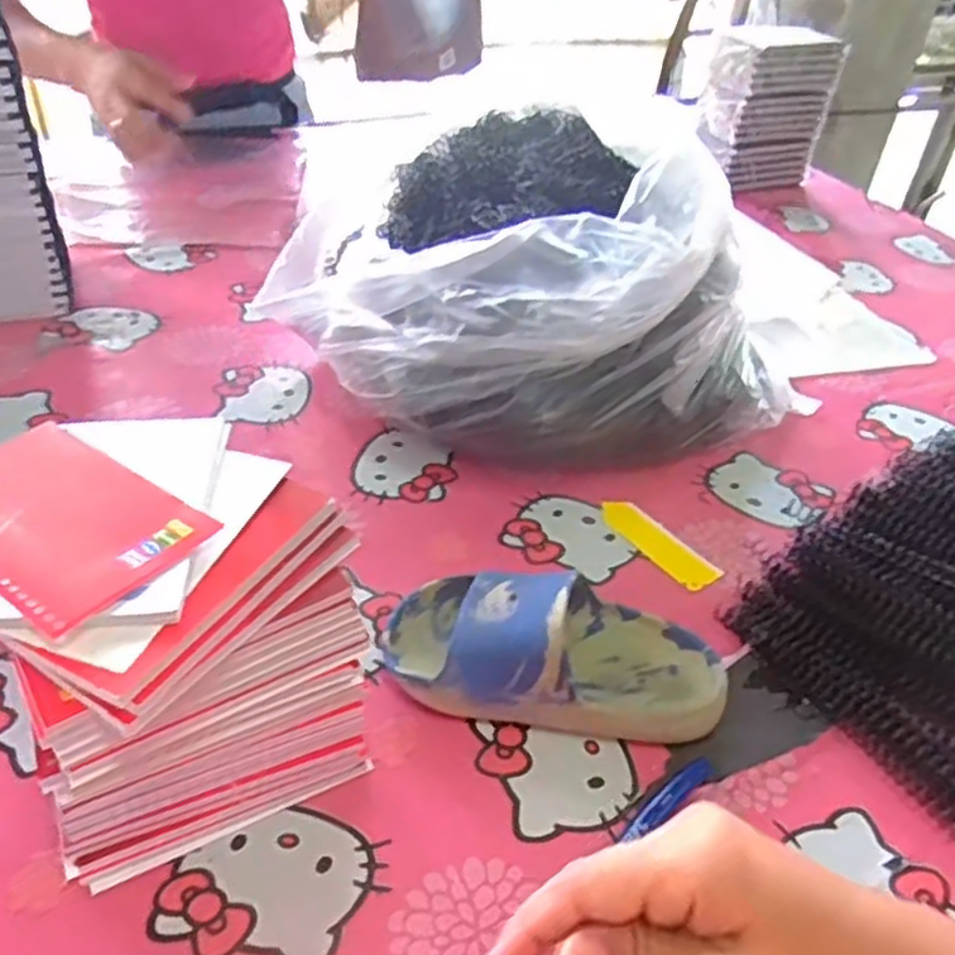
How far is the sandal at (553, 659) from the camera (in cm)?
44.3
